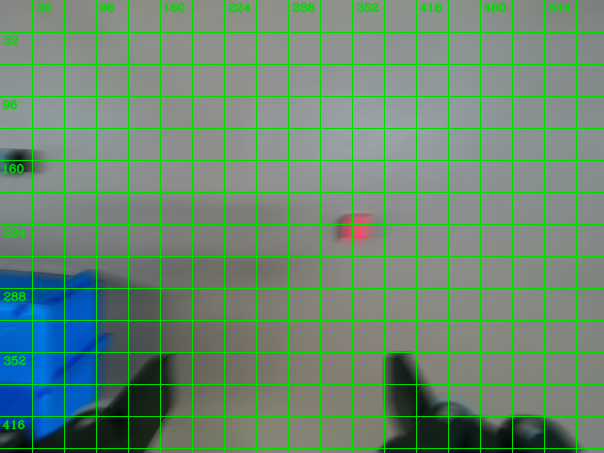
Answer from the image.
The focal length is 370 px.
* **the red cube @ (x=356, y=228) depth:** 55 centimeters
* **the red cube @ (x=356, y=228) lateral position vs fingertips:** right 9 centimeters
